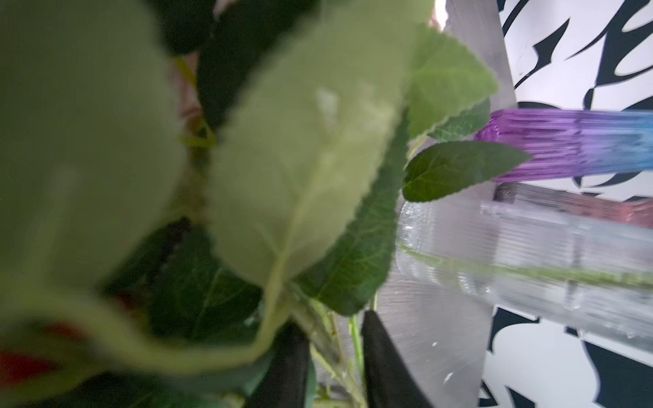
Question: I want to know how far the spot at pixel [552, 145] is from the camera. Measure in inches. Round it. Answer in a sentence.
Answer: The depth of the spot at pixel [552, 145] is 12 inches.

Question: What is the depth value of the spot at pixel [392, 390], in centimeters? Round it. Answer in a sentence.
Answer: The depth of the spot at pixel [392, 390] is 6 centimeters.

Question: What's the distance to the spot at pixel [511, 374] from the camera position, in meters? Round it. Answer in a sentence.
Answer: The spot at pixel [511, 374] sits 0.58 meters from the camera.

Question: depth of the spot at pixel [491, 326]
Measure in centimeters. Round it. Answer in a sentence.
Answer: In this image, the depth of the spot at pixel [491, 326] is roughly 63 centimeters.

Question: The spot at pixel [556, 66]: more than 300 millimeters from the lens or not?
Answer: yes

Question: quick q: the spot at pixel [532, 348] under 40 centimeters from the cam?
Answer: no

